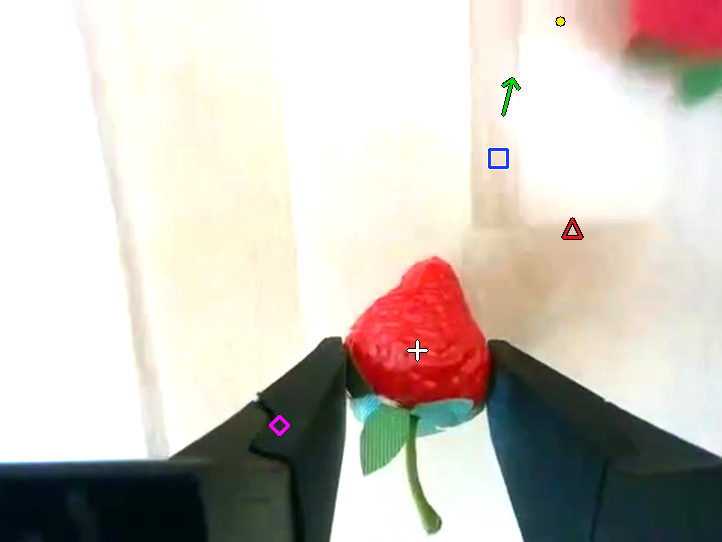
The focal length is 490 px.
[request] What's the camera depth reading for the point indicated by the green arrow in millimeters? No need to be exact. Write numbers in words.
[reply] one hundred eleven millimetres
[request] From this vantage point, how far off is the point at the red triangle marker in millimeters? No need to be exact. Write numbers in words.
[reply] one hundred fifteen millimetres
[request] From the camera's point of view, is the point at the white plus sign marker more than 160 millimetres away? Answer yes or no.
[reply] no
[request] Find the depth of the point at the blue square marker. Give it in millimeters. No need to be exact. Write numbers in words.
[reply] one hundred fifteen millimetres
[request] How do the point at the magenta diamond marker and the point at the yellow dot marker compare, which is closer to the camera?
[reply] the point at the magenta diamond marker
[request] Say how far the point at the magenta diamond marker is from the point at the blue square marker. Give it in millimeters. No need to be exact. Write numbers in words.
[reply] eighty-one millimetres
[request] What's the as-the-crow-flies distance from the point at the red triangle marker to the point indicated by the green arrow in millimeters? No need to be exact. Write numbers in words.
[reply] thirty-eight millimetres
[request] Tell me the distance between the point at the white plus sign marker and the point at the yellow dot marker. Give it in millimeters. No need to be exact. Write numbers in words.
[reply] seventy-nine millimetres
